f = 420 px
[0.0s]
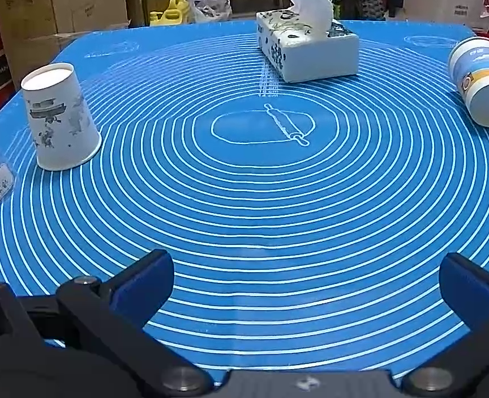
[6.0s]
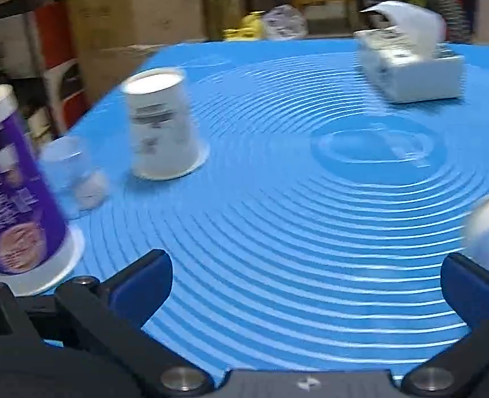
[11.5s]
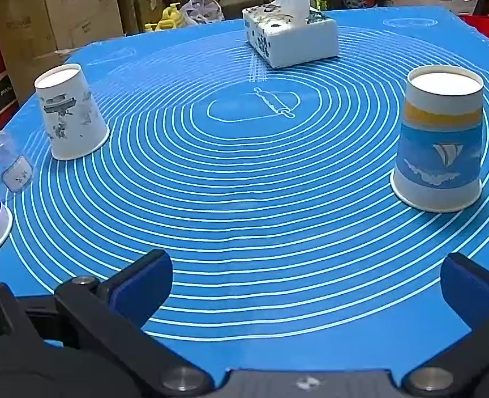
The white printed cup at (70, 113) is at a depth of 37.1 cm.
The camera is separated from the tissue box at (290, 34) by 46.2 cm.
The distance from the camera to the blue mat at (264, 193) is 31.3 cm.
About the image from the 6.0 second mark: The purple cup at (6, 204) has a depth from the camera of 22.7 cm.
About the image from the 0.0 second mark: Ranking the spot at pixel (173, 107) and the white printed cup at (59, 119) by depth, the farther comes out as the spot at pixel (173, 107).
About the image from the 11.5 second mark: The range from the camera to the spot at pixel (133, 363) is 6.8 cm.
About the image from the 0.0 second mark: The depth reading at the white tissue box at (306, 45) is 42.1 cm.
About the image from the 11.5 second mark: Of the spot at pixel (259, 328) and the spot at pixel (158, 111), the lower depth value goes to the spot at pixel (259, 328).
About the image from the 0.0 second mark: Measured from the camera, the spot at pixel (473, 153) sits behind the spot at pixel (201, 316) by 9.4 cm.
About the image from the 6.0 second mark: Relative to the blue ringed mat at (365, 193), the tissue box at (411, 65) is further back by 8.7 cm.
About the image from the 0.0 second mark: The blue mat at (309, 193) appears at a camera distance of 30.7 cm.
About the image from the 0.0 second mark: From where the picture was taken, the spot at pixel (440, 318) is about 21.1 cm away.
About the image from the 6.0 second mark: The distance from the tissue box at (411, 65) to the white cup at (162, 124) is 25.8 cm.
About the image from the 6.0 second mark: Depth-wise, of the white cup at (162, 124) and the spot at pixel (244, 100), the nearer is the white cup at (162, 124).
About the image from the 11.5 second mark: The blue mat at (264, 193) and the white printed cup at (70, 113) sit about 20.3 cm from each other.
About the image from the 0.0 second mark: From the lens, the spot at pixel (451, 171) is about 31.1 cm away.
